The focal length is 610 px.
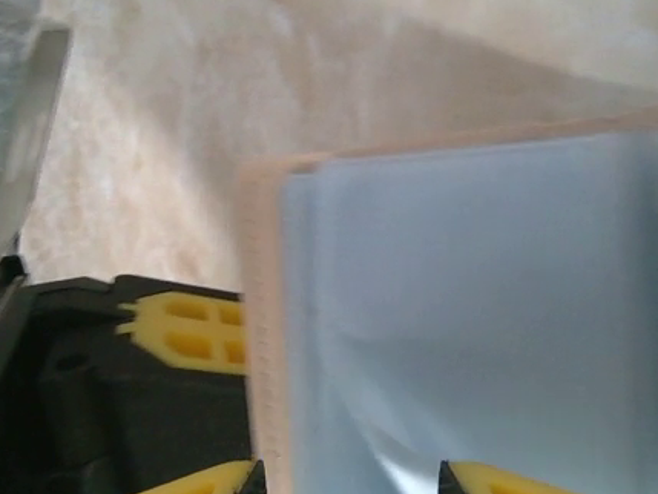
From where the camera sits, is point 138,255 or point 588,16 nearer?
point 588,16

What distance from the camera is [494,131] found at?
127mm

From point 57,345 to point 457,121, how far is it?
98mm

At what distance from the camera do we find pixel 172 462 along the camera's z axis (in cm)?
11.9

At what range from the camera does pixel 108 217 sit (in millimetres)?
323

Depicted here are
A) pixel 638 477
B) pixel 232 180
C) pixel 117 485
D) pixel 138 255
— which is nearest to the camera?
pixel 638 477

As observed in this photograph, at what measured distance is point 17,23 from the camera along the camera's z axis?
91mm

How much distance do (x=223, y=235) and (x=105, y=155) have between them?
134 mm

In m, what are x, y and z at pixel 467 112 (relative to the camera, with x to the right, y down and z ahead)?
(0.031, -0.030, 0.133)

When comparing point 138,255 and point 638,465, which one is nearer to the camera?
point 638,465

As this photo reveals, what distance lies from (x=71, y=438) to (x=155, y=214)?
169 mm

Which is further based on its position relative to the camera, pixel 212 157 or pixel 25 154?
pixel 212 157

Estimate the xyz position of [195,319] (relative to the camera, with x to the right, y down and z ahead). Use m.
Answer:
(-0.031, 0.017, 0.142)

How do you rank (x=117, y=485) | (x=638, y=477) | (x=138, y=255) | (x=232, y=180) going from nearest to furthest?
1. (x=638, y=477)
2. (x=117, y=485)
3. (x=232, y=180)
4. (x=138, y=255)

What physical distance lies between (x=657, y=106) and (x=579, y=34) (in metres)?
0.021

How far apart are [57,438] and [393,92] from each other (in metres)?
0.107

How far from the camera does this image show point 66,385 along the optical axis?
0.369ft

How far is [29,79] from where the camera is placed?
0.312 ft

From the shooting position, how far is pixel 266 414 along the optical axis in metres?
0.119

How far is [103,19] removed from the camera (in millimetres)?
317

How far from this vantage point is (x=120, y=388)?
11.3 centimetres

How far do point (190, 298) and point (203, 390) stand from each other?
40 mm

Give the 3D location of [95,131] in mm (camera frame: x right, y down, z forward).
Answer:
(-127, -63, 334)
